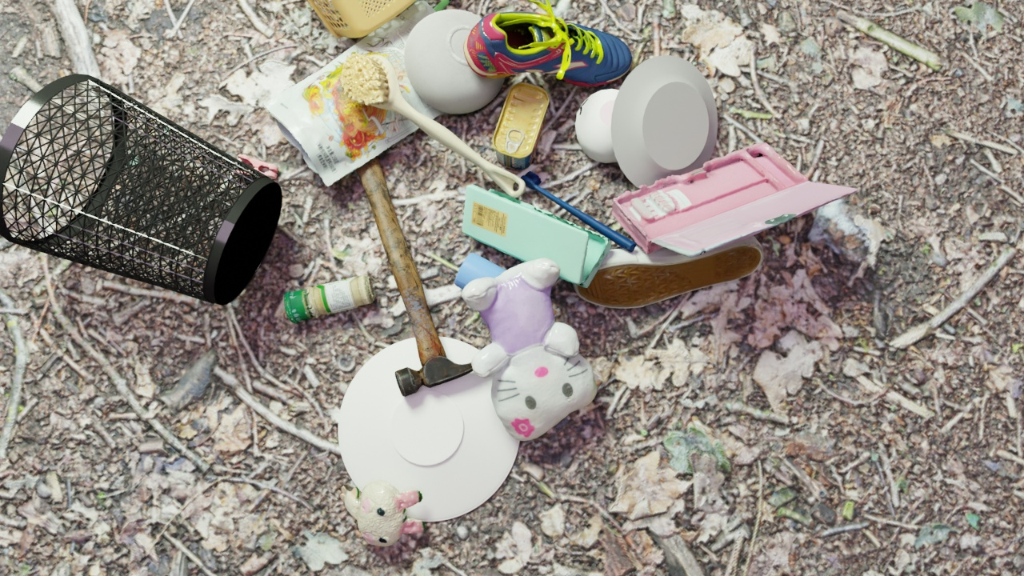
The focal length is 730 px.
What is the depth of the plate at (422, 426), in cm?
90.7
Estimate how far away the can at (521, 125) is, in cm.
95.3
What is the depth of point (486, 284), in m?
0.900
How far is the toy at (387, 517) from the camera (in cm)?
87.9
